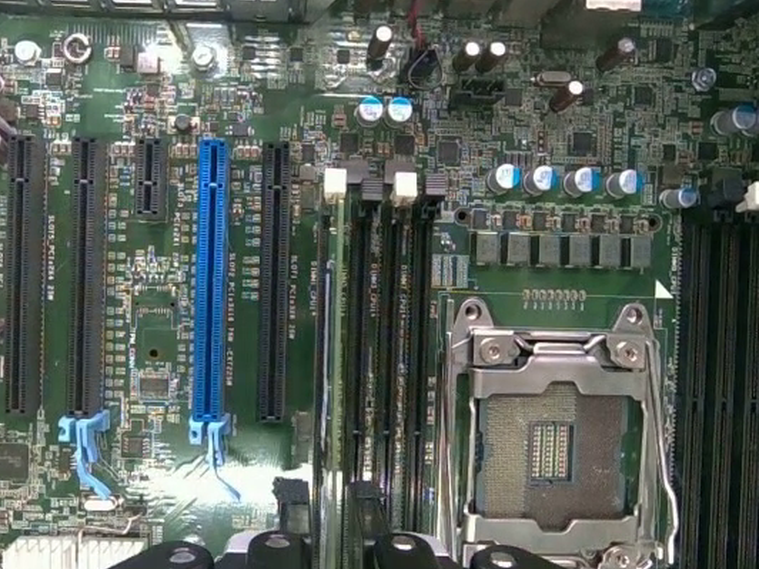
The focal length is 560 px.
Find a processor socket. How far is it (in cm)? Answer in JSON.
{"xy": [554, 441], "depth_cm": 18.9}
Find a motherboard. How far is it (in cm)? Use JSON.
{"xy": [160, 367], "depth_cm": 18.9}
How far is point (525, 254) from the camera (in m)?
0.185
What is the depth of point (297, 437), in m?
0.190
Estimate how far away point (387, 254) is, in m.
0.187
